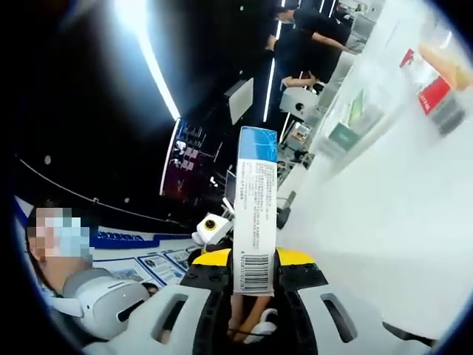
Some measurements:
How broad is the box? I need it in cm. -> roughly 2.9 cm
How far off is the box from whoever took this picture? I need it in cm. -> roughly 10.7 cm
